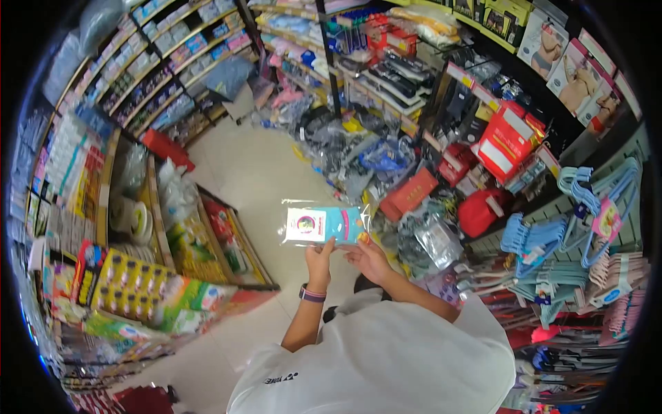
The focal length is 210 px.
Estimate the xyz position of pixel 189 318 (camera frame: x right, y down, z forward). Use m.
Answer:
(-0.532, 0.405, 0.581)

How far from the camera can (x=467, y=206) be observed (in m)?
0.77

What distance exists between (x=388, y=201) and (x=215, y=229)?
3.831 ft

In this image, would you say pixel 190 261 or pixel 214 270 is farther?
pixel 214 270

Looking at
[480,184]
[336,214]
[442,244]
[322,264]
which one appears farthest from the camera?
[442,244]

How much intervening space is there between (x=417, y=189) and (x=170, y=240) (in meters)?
1.26

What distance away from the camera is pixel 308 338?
422 millimetres

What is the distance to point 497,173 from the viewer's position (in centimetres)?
55.8

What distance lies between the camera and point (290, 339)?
41.2cm

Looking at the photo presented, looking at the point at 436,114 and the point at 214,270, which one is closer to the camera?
the point at 436,114

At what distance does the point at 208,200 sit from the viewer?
1328mm

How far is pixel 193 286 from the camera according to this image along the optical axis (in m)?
0.59

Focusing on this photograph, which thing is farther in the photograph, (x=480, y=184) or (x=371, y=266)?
(x=480, y=184)

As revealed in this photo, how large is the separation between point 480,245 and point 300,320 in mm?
995

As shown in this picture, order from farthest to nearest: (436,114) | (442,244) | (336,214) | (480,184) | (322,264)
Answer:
(442,244) → (436,114) → (480,184) → (336,214) → (322,264)

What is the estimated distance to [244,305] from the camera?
1.14m

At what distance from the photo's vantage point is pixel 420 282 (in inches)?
48.79

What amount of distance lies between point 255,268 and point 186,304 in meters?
0.83

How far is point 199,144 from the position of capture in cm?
209.6

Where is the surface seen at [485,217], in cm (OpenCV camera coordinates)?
(66.2, 3.1, 73.6)

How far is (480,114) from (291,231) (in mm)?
682

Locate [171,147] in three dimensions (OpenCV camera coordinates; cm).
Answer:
(-187.0, -73.2, 187.3)

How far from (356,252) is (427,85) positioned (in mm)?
792
